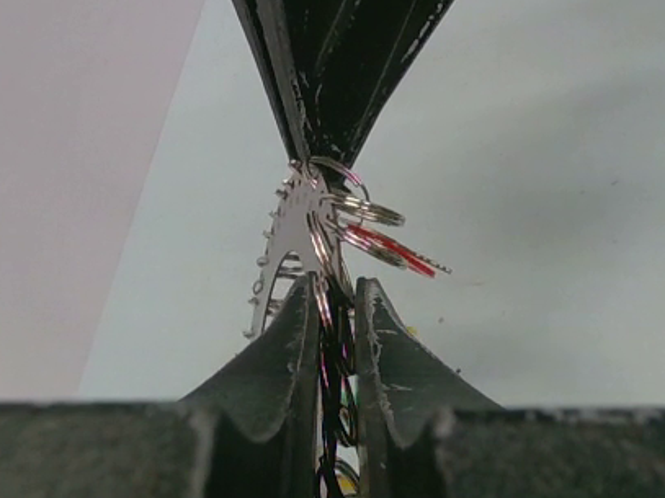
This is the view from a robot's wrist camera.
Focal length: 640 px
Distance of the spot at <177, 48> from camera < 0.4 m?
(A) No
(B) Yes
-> A
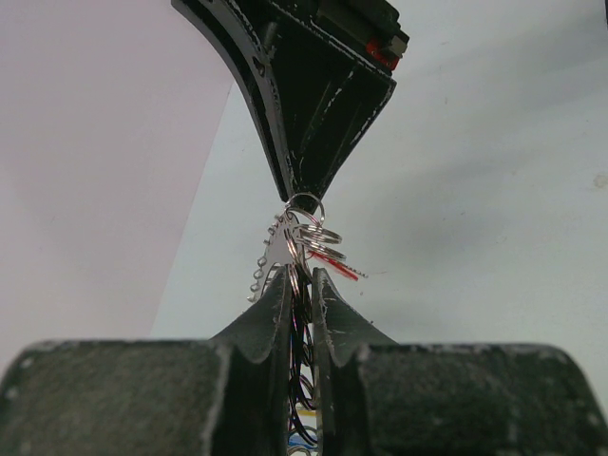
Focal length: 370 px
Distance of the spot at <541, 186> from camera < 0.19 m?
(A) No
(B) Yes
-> A
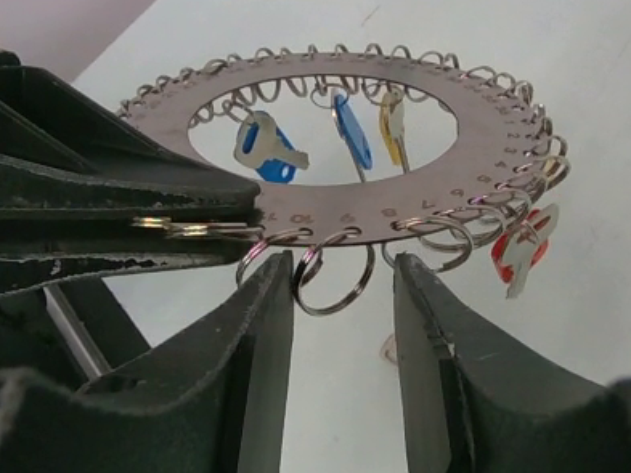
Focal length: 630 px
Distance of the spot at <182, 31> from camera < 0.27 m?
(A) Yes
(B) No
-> B
